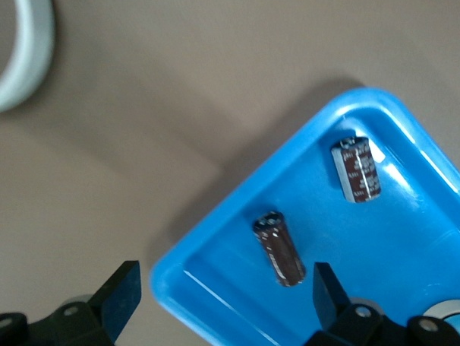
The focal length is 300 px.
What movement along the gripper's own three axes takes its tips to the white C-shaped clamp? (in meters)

0.148 m left / 0.134 m up / 0.061 m forward

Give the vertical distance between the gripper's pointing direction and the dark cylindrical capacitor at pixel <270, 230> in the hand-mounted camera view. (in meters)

0.003 m up

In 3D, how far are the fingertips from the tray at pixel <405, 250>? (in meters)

0.196 m

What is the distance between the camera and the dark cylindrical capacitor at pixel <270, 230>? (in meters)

0.243 m

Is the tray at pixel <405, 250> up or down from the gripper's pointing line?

down

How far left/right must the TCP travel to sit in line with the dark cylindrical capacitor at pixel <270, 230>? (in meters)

0.031 m right

